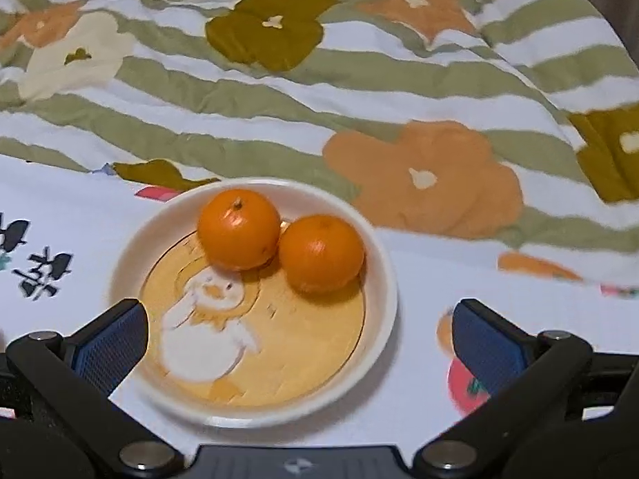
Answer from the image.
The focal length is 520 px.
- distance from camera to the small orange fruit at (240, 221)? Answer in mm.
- 354mm.
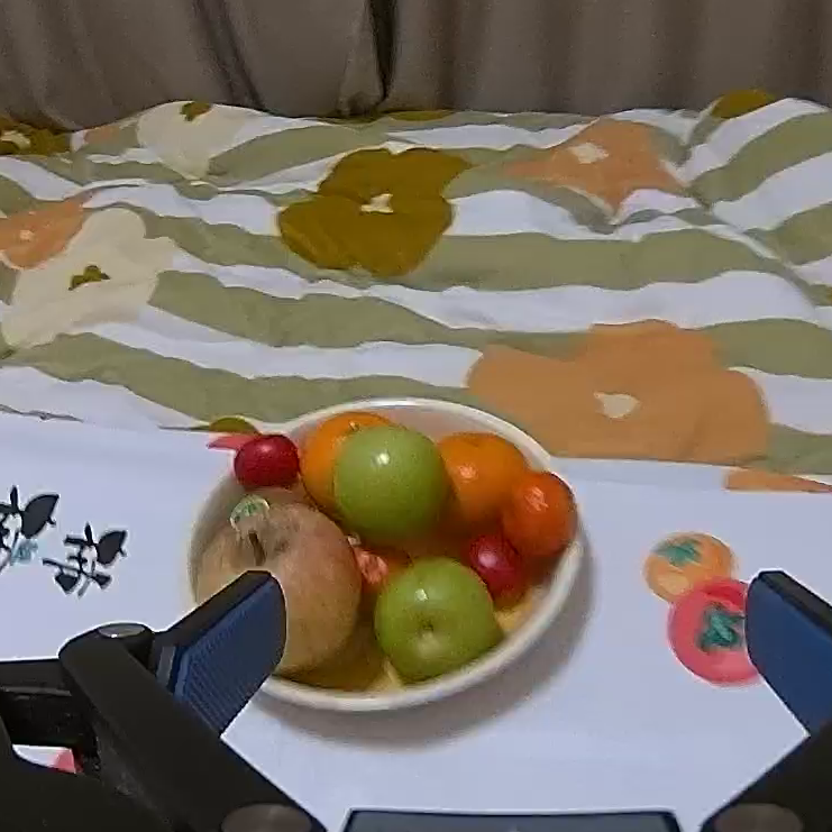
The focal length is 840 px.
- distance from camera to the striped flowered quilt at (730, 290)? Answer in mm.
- 860mm.
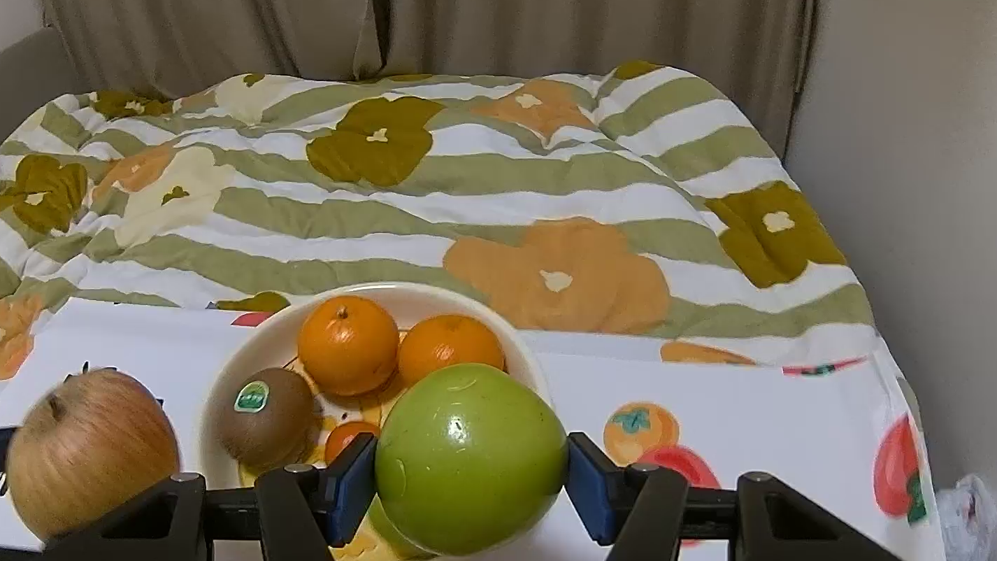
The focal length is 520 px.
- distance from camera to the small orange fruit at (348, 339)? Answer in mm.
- 286mm.
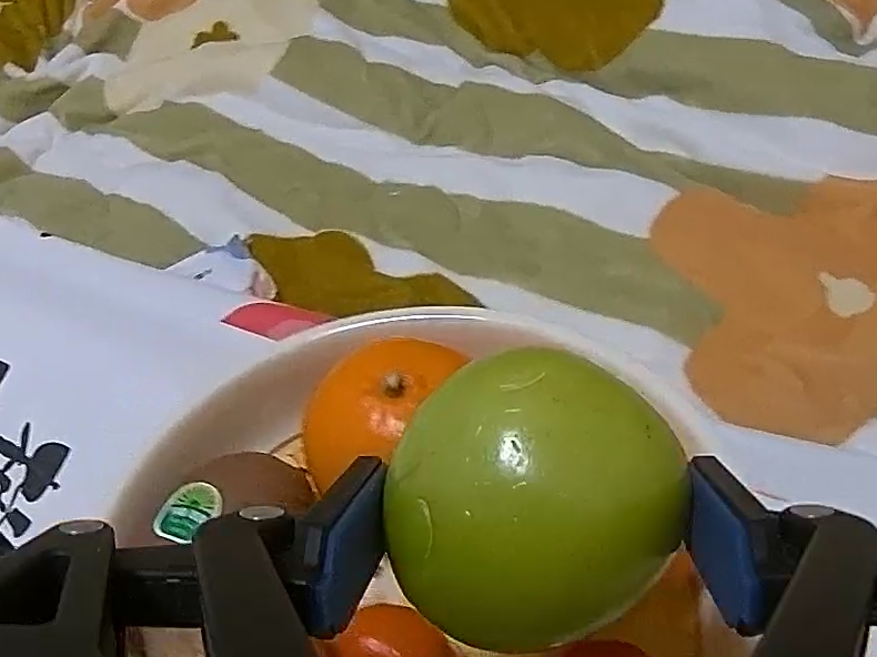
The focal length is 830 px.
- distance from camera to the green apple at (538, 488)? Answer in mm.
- 115mm.
